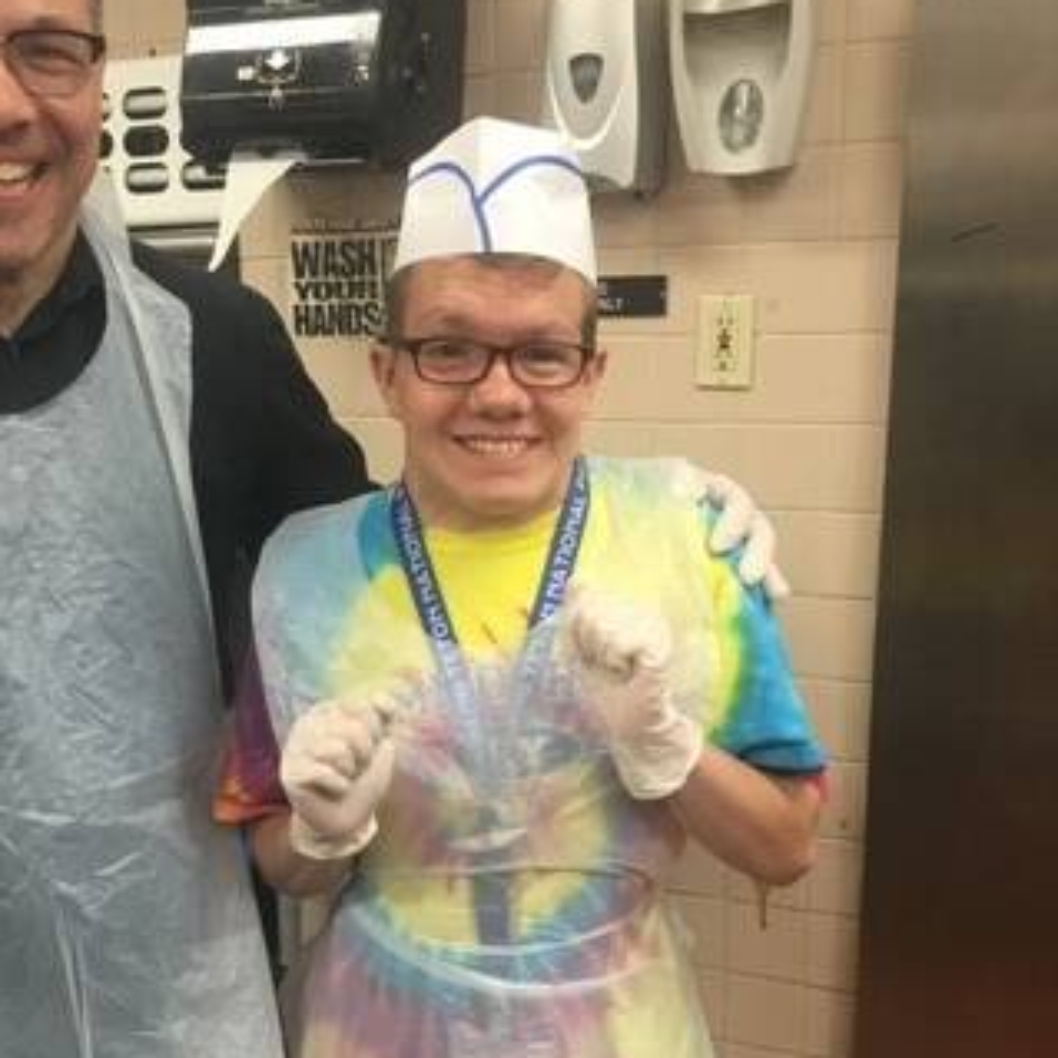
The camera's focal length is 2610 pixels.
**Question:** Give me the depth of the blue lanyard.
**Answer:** About 1.77 metres.

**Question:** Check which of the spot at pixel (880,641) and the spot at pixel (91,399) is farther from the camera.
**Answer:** The spot at pixel (880,641).

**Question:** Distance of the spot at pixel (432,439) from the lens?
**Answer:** Depth: 1.77 metres.

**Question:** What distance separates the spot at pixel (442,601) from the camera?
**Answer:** The spot at pixel (442,601) sits about 1.79 metres away.

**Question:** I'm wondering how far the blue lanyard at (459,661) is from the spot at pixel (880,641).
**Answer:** Roughly 1.01 metres in a straight line.

